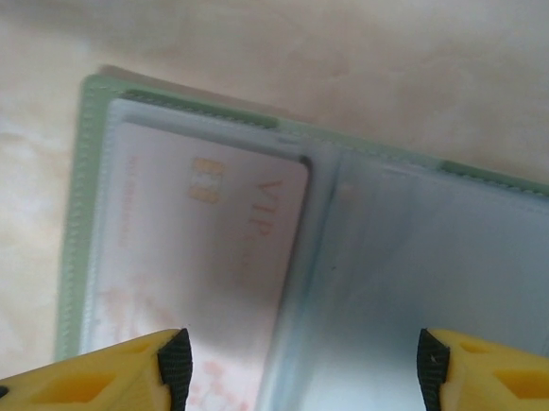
distance from fingertips to the pale pinkish credit card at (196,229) (centimetres)	4.3
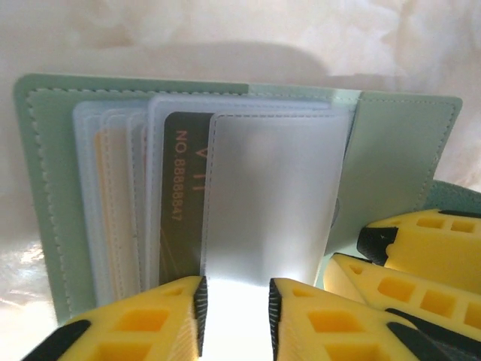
distance from fingertips to the wallet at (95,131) (centimetres)	6.2
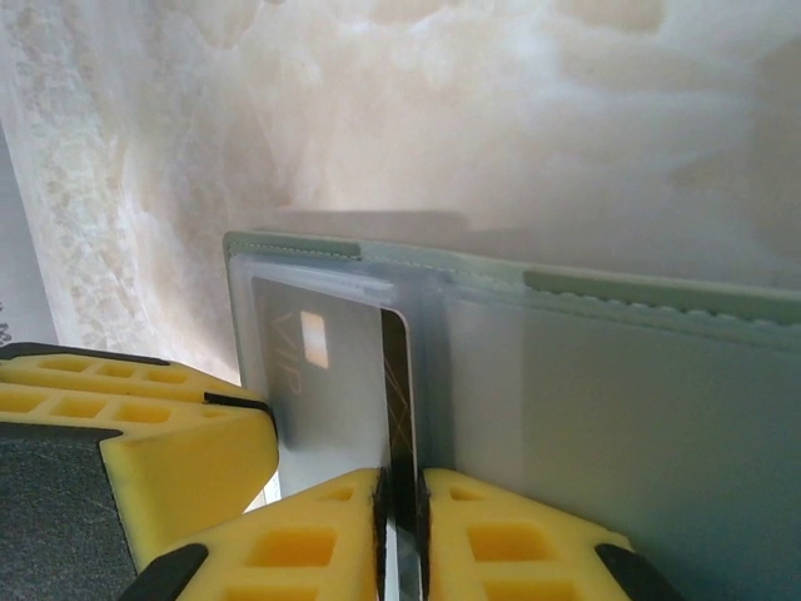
distance from fingertips to the card holder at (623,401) (centimetres)	4.5
